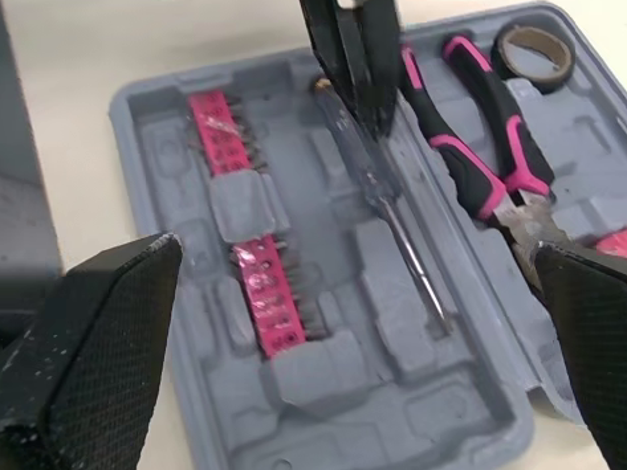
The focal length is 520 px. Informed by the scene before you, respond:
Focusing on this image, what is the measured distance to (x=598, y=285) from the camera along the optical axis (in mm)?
79

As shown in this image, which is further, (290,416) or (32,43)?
(32,43)

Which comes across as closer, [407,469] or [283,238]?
[407,469]

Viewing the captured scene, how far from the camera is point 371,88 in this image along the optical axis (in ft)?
0.632

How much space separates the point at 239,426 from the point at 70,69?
195mm

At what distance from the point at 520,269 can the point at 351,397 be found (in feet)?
0.305

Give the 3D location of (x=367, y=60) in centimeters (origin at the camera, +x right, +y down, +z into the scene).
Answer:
(2.0, -6.5, 18.9)

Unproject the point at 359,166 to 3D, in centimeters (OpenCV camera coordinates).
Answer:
(2.1, -3.1, 23.5)

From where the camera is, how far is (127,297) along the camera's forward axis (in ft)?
0.248

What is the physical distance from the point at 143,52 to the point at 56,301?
23.0cm

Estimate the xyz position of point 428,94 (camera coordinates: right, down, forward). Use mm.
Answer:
(58, -70, 256)

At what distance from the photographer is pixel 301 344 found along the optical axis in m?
0.195

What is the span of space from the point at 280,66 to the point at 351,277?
10.9 cm

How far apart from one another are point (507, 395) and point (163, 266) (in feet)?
0.493

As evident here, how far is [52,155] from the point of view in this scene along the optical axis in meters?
0.239

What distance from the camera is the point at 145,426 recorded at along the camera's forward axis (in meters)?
0.083

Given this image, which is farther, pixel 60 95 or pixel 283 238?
pixel 60 95

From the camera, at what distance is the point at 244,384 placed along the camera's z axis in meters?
0.193

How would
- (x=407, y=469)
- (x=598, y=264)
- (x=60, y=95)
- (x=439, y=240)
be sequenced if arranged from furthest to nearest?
1. (x=60, y=95)
2. (x=439, y=240)
3. (x=407, y=469)
4. (x=598, y=264)

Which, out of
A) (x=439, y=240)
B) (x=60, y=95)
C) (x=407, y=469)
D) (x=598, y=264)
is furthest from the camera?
(x=60, y=95)

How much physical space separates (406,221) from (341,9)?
0.293 feet

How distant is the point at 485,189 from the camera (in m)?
0.229

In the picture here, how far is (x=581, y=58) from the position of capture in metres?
0.269
